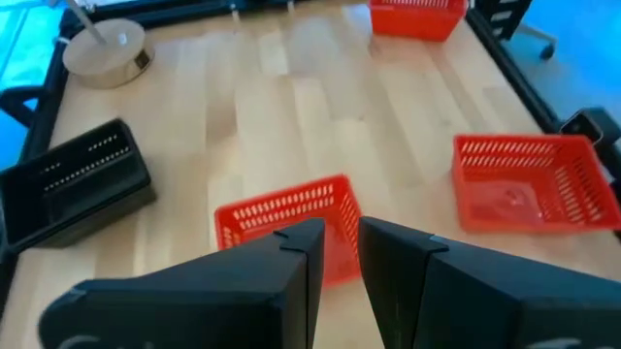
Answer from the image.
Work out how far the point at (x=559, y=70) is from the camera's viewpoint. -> 158.2 cm
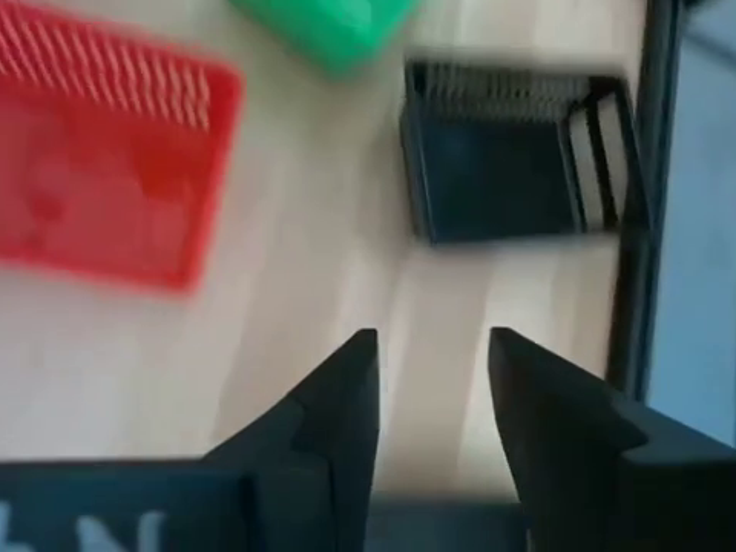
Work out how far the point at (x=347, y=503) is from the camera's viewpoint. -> 7.0 cm
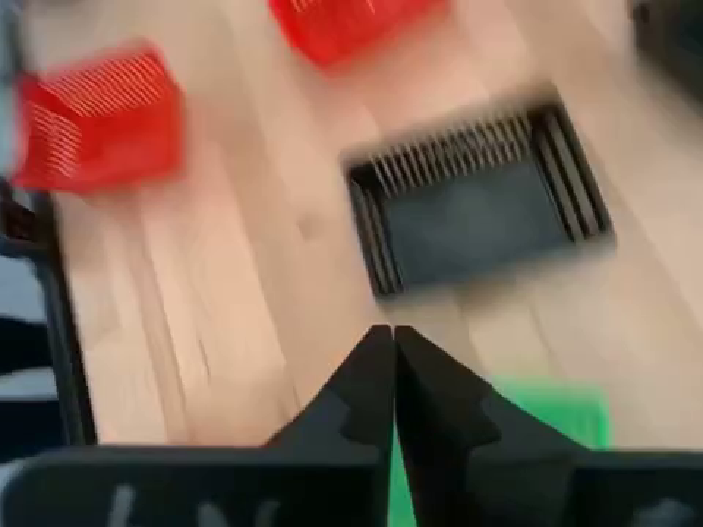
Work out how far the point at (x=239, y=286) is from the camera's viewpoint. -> 40.5 cm
